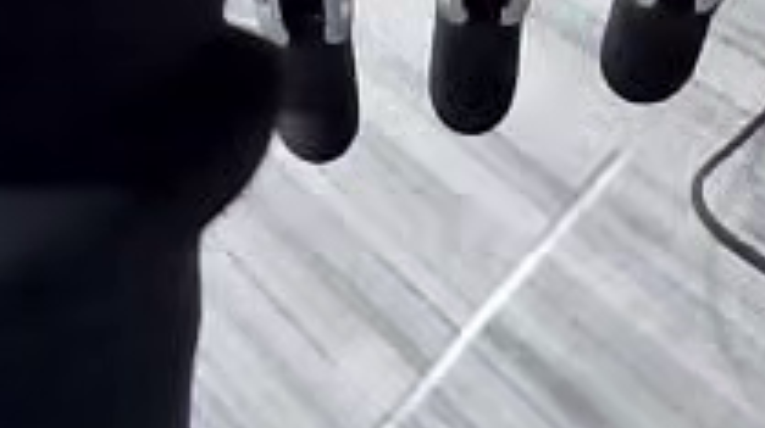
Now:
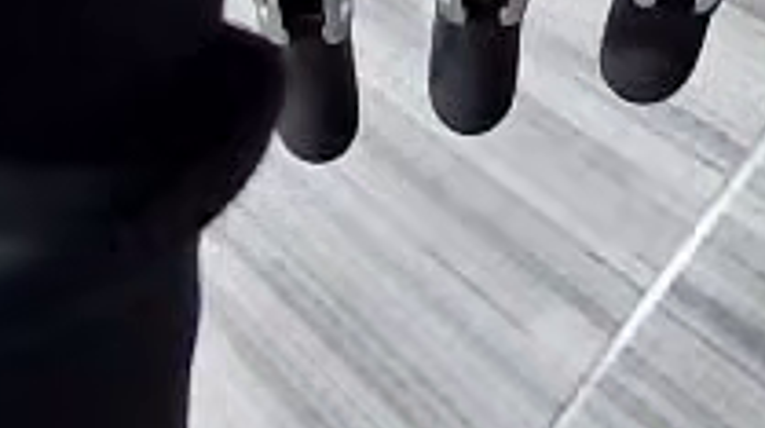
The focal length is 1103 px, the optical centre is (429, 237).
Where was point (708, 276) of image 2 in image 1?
[523, 319]
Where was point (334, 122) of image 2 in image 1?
on the gripper
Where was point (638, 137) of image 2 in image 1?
[470, 171]
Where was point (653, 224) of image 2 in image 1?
[476, 262]
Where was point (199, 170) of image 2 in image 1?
on the gripper
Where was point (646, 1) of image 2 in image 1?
on the gripper
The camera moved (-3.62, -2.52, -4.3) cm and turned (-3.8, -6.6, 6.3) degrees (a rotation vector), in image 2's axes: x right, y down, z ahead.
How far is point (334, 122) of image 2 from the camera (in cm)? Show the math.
Match in image 1: it moves with the camera, so can't triangulate
Depth ≈ 18.7 cm
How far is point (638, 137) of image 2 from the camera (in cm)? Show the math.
Match in image 1: (470, 171)
Lens distortion: small
Without the rotation = (470, 171) rotated by (3.8, 6.6, -6.3) degrees = (587, 85)
Shift in y = 85 - 137 = -52 px
Pixels from centre = 85 - 237 = -152 px
Depth = (focal length * move down - pixels from centre * move ahead) / shift = (1103 * (-2.52) - (-152) * (-4.3)) / (-52) = (-2779.56 - 653.6) / (-52) = -3433.16 / (-52) = 66.0 cm
